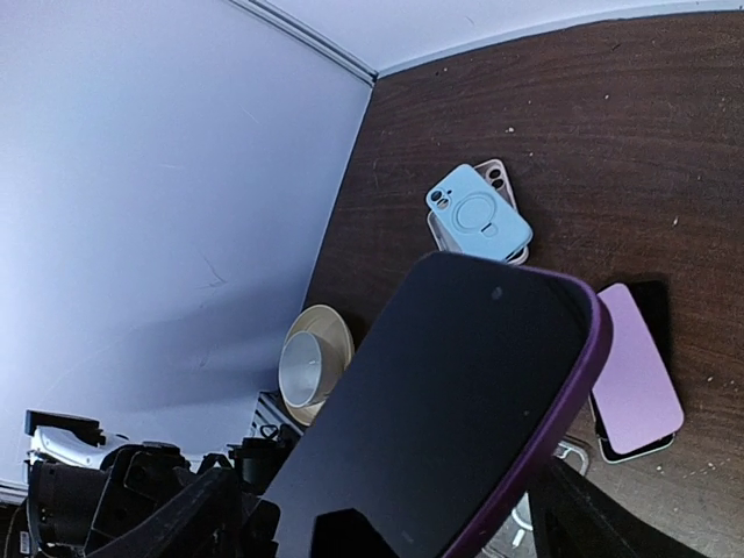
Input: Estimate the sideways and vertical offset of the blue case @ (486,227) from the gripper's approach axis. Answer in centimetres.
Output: The gripper should go 11.9 centimetres to the right and 3.5 centimetres down.
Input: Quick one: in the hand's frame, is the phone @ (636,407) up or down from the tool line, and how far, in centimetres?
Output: The gripper's vertical error to the phone @ (636,407), expressed in its own frame, is 12.5 centimetres down.
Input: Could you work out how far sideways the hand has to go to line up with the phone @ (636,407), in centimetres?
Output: Estimate: 21.9 centimetres to the right.
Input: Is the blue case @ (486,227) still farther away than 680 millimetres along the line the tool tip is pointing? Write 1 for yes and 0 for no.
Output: 0
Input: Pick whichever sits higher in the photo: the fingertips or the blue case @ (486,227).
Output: In the photo, the blue case @ (486,227) appears higher than the fingertips.
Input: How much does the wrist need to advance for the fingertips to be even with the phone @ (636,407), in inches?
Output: Approximately 5.7 inches.
